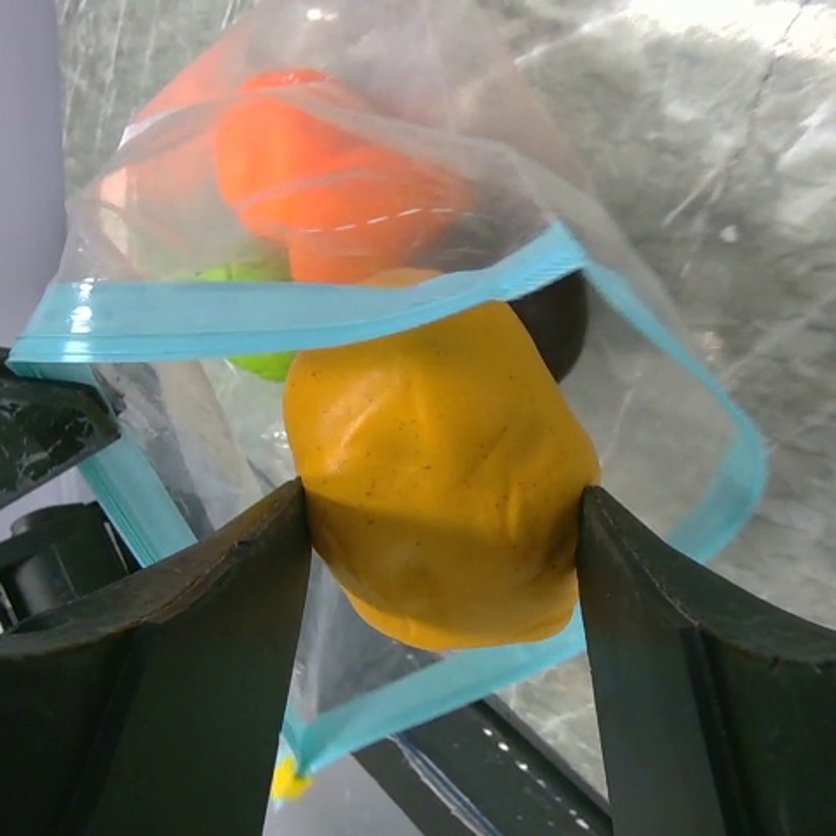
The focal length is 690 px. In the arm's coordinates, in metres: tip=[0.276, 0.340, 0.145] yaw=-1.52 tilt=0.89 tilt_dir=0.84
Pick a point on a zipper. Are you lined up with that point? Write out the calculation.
Zipper: at (298, 314)
Where the gripper would land if lowered straight down: (443, 499)
Offset right in the picture ≈ 0.006 m, after correcting for the viewing angle (in raw pixels, the point is left of the landing spot)
Offset up in the picture ≈ 0.045 m
Picture right, in the arm's axes = (cos(yaw), sin(yaw)) = (cos(-1.52), sin(-1.52)) = (0.051, -0.999)
Picture up, in the arm's axes = (-sin(yaw), cos(yaw)) = (0.999, 0.051)
Move = offset right * picture right + offset up * picture up = 0.006 * (0.051, -0.999) + 0.045 * (0.999, 0.051) = (0.045, -0.004) m
Goal = tip + move = (0.276, 0.340) + (0.045, -0.004) = (0.321, 0.336) m
Distance to move = sqrt(0.045^2 + (-0.004)^2) = 0.045 m
Lined up (within 0.02 m)? 0.045 >= 0.02, so no
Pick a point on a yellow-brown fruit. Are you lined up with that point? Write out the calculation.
Yellow-brown fruit: at (438, 488)
Where the gripper would land if lowered straight down: (443, 499)
Offset right in the picture ≈ 0.015 m
Offset up in the picture ≈ 0.011 m
Picture right, in the arm's axes = (cos(yaw), sin(yaw)) = (cos(-1.52), sin(-1.52)) = (0.051, -0.999)
Picture up, in the arm's axes = (-sin(yaw), cos(yaw)) = (0.999, 0.051)
Move = offset right * picture right + offset up * picture up = 0.015 * (0.051, -0.999) + 0.011 * (0.999, 0.051) = (0.012, -0.014) m
Goal = tip + move = (0.276, 0.340) + (0.012, -0.014) = (0.288, 0.326) m
Distance to move = sqrt(0.012^2 + (-0.014)^2) = 0.018 m
Lined up (within 0.02 m)? 0.018 < 0.02, so yes
